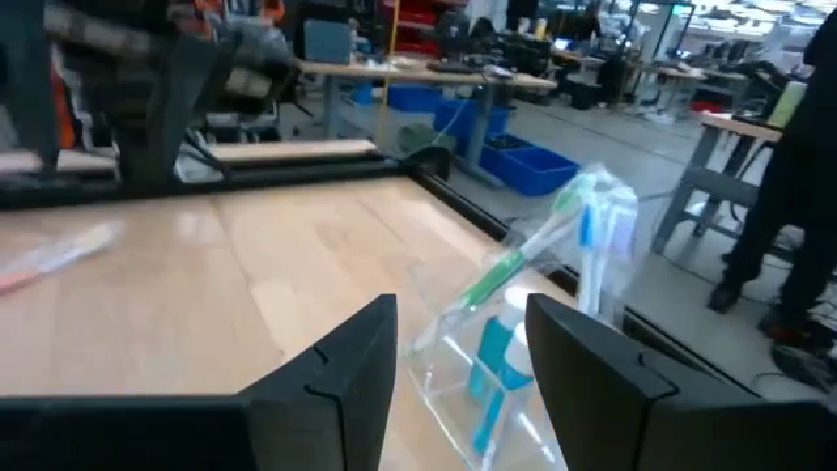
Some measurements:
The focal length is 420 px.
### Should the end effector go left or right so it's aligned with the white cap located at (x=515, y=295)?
The answer is right.

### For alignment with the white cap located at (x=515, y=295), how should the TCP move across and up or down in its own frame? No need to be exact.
Go 5 centimetres right and 7 centimetres down.

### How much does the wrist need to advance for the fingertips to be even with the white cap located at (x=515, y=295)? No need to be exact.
Roughly 14 centimetres.

